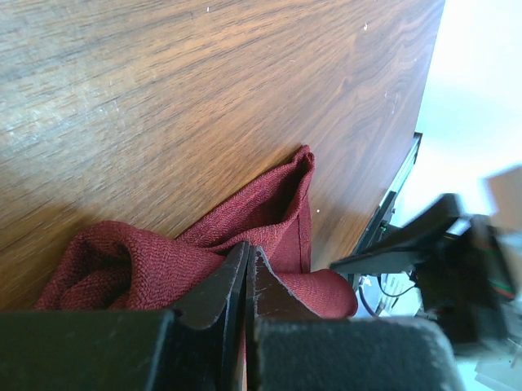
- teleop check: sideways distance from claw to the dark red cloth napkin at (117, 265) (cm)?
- left by 3.8 centimetres
